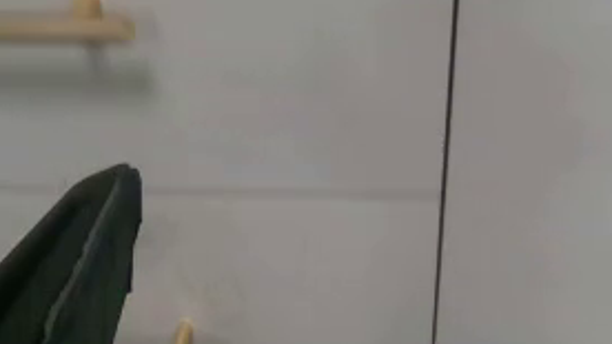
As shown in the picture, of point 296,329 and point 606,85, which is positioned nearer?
point 606,85

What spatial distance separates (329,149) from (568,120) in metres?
0.107

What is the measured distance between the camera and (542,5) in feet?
0.885

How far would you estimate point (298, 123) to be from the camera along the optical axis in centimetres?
32.2

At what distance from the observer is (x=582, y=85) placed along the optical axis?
294mm

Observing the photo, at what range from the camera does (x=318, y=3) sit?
27.8 cm

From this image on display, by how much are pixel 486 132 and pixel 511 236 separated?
0.075 metres

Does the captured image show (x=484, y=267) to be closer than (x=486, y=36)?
No

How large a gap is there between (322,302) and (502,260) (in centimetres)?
10.6

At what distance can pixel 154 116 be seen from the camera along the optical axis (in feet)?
1.072

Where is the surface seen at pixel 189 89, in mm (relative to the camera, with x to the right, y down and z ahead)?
(-49, -34, 314)

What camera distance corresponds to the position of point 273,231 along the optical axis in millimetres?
375

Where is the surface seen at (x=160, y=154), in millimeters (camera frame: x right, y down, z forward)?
(-67, -8, 343)

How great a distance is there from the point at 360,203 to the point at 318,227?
0.028 m

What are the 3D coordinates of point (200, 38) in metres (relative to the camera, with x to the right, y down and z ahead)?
(-0.041, -0.053, 0.295)

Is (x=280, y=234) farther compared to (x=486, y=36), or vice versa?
(x=280, y=234)

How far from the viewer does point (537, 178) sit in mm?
335

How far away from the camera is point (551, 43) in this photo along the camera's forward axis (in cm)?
28.1

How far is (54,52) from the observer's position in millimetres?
307

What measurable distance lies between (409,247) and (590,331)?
0.450 ft

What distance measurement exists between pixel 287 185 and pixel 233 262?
6.9cm
